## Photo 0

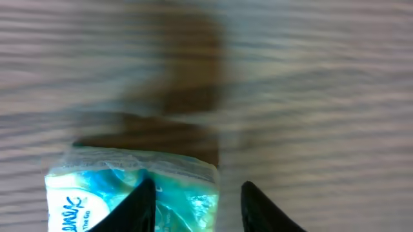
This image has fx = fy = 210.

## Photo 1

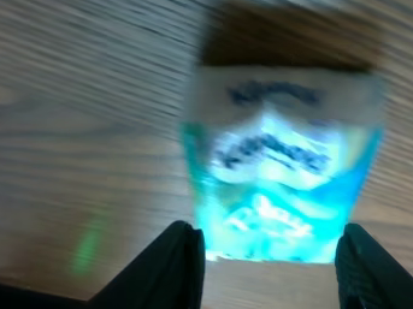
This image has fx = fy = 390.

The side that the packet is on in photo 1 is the right.
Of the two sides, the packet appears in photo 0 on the left.
